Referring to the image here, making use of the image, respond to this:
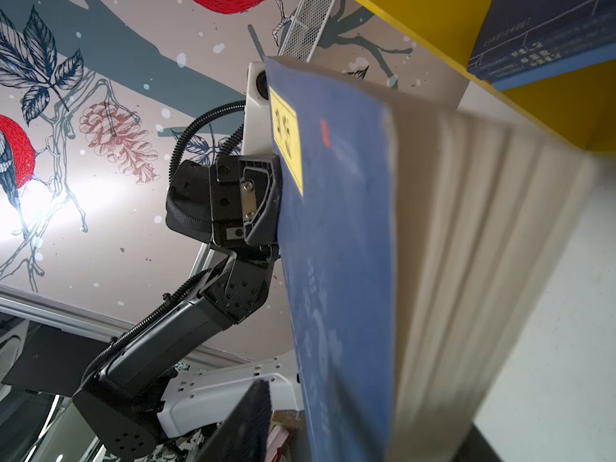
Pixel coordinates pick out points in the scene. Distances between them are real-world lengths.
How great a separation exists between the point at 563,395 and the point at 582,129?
0.242 m

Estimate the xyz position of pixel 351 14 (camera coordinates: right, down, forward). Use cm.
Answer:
(9.3, -42.5, 61.1)

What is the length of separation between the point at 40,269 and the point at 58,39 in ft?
1.424

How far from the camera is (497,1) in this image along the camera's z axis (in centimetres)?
23.3

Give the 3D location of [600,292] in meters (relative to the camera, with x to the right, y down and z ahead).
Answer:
(0.257, 0.051, 0.236)

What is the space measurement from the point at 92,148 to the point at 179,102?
0.194 m

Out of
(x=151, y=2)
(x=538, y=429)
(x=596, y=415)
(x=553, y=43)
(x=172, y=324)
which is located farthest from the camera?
(x=151, y=2)

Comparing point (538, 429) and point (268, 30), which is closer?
point (538, 429)

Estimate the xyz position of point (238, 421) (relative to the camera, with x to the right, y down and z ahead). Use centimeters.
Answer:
(-1.6, 4.4, 7.9)

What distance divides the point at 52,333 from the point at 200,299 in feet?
2.300

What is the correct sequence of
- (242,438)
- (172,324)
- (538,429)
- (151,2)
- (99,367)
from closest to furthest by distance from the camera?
(242,438)
(538,429)
(172,324)
(99,367)
(151,2)

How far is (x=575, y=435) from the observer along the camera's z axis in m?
0.222

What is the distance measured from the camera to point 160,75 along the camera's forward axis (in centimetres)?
63.8

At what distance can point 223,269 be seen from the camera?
1.162ft

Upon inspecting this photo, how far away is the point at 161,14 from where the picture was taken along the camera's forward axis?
0.610 m

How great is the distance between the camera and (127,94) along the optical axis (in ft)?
2.117

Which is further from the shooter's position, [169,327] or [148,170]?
[148,170]

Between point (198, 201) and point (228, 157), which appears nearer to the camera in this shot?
point (228, 157)

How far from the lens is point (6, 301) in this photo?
2.318 ft

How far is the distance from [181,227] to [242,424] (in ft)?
0.963

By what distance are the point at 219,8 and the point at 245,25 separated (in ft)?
0.176

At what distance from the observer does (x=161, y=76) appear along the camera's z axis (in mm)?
638

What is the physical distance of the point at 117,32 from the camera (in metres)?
0.617
